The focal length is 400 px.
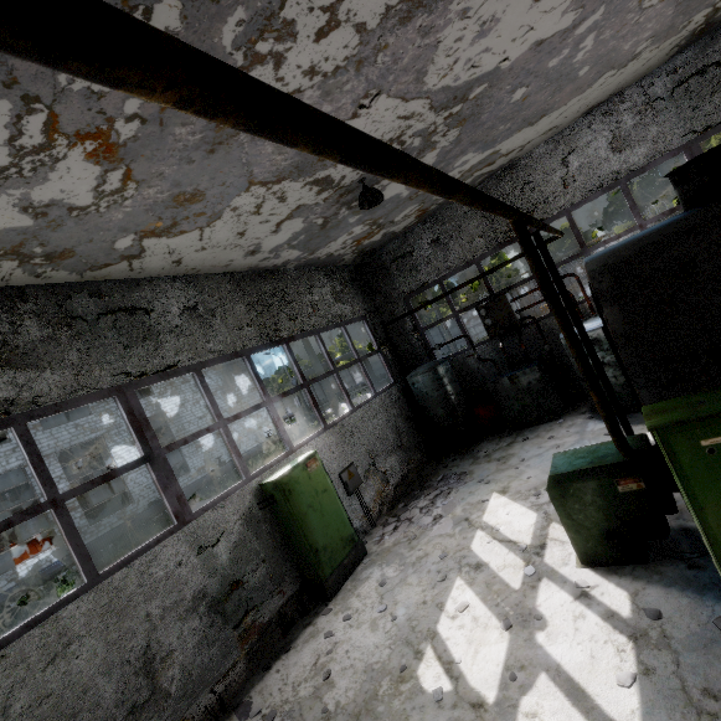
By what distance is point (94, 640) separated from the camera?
5020 millimetres

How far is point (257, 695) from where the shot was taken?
19.1ft

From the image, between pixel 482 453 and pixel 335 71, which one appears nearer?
pixel 335 71

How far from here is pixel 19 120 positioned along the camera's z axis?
346 centimetres

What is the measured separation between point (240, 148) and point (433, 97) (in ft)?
10.0

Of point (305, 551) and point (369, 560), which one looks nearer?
point (305, 551)

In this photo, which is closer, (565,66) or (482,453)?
(565,66)

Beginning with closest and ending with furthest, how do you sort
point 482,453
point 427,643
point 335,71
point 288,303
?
point 335,71, point 427,643, point 288,303, point 482,453

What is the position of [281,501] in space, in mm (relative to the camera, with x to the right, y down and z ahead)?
(-1484, 2656, 7445)

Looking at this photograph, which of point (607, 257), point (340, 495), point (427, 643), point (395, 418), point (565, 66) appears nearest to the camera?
point (607, 257)

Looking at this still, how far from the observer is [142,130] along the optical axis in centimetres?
415

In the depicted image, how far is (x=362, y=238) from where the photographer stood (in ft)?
37.3

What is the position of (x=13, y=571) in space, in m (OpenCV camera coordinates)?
(-18.77, 11.42, 21.62)

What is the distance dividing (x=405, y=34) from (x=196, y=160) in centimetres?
285

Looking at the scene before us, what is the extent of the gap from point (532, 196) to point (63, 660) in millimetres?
12969

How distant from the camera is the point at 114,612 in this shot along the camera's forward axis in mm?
5274

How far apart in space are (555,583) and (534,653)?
1.10 meters

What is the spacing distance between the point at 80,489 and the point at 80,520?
974 inches

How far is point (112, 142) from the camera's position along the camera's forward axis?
412 cm

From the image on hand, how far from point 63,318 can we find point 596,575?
8359 mm

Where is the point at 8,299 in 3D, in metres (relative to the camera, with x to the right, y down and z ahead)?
(-4.96, -0.85, 5.66)

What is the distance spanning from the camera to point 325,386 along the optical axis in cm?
1889

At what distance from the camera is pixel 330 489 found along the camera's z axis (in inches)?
330
